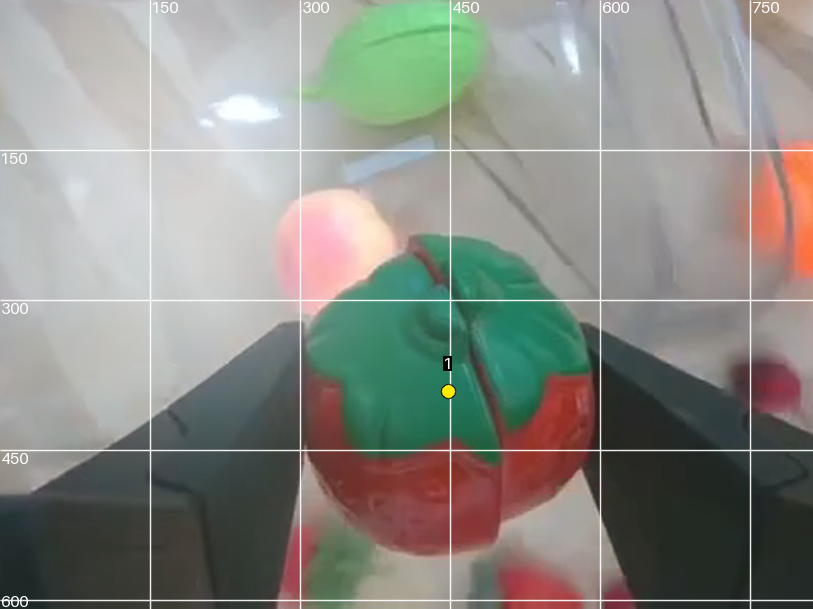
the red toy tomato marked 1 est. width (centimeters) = 4
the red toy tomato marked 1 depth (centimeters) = 8
